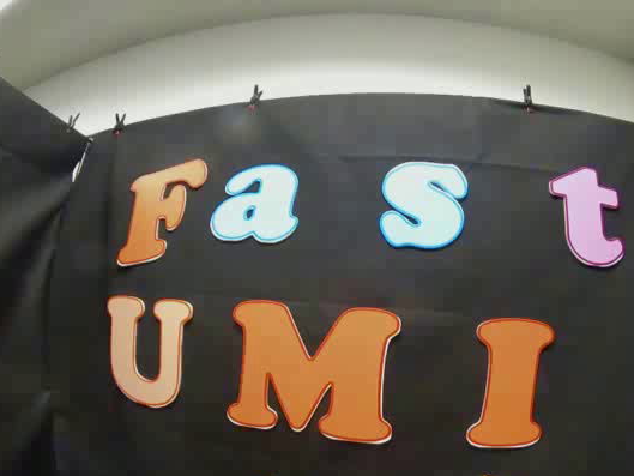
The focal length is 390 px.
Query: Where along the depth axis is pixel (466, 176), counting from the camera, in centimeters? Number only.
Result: 86.2
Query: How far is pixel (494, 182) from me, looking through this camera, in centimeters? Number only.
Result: 84.0
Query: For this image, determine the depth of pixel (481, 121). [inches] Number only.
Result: 36.5
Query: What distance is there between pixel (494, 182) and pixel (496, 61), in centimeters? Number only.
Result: 72.8
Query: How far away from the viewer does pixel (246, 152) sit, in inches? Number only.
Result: 40.9
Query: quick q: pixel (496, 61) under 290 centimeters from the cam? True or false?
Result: true
